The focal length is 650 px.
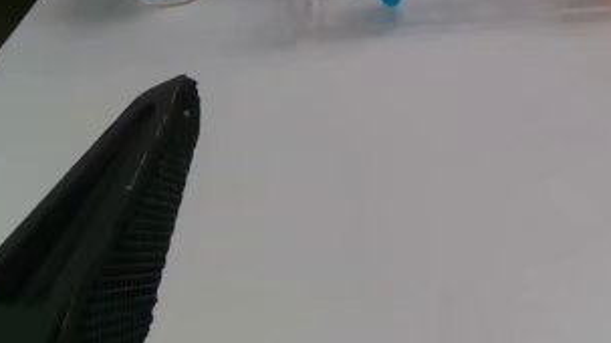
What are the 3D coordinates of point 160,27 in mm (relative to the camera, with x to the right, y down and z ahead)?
(-97, -98, 450)

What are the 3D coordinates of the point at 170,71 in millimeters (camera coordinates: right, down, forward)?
(-82, -62, 410)

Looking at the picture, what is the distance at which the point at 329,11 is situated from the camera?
1.387 ft

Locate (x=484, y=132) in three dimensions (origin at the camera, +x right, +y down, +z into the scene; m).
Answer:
(0.093, -0.020, 0.328)

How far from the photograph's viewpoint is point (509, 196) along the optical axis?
0.968 ft

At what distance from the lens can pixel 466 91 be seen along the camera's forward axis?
1.157 ft

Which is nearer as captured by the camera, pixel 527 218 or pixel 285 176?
pixel 527 218

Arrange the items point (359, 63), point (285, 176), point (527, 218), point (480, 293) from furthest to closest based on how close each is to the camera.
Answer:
point (359, 63) > point (285, 176) > point (527, 218) > point (480, 293)

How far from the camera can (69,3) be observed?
1.610 ft

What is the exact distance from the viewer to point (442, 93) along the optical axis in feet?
1.163

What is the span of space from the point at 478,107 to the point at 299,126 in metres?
0.097

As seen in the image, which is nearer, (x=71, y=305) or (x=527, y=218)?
(x=71, y=305)

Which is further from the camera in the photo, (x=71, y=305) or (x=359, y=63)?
(x=359, y=63)

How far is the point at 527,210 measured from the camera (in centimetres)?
28.7

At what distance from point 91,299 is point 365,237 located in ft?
0.717

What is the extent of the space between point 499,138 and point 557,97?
0.152ft

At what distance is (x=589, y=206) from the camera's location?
11.16 inches

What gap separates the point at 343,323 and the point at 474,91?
0.157 meters

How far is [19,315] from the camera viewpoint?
0.249 ft

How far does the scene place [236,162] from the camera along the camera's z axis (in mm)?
342

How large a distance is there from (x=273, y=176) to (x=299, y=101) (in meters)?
0.058

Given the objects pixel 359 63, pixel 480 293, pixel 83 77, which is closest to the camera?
pixel 480 293
